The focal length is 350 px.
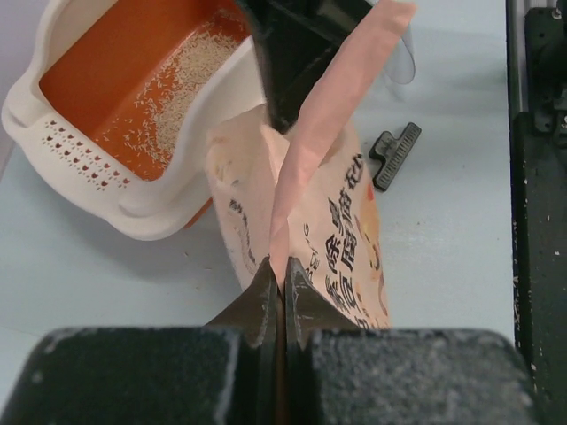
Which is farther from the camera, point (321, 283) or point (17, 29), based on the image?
point (17, 29)

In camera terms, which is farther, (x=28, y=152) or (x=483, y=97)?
(x=483, y=97)

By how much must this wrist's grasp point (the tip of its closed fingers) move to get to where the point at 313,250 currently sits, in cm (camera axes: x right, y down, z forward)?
(1.7, 0.2, 4.4)

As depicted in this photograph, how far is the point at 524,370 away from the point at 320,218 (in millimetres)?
175

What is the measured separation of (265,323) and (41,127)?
437 millimetres

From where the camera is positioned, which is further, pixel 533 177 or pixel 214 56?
pixel 214 56

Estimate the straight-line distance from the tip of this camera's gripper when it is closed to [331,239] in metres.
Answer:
0.073

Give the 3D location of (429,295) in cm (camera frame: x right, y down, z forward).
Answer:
(16.4, 9.2, 39.7)

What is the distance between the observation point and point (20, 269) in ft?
1.517

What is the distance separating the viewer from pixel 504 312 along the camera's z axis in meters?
0.383

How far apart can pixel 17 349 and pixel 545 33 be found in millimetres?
805

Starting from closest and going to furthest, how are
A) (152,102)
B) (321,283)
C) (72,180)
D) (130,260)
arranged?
(321,283), (72,180), (130,260), (152,102)

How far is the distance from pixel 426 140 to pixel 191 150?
302 millimetres

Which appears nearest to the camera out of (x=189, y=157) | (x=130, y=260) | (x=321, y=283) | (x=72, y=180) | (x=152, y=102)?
(x=321, y=283)

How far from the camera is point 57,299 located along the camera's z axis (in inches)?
17.49

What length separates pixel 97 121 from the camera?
1.630 feet

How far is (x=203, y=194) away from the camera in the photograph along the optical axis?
346 millimetres

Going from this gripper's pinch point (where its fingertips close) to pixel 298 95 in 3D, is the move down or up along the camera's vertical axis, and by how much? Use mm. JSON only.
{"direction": "up", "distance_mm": 98}

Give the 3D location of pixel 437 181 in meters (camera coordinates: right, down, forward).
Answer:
(0.190, -0.042, 0.435)

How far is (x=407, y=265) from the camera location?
0.409 m

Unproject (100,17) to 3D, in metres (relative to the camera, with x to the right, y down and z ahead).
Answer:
(-0.232, -0.248, 0.428)

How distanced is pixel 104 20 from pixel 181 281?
0.344m

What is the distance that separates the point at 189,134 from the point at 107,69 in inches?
9.94

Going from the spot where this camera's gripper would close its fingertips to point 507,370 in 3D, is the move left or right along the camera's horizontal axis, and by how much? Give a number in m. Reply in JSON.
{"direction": "right", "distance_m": 0.022}

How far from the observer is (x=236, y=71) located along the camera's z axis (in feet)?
1.053

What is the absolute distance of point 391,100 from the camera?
47.6cm

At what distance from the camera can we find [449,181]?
0.434 m
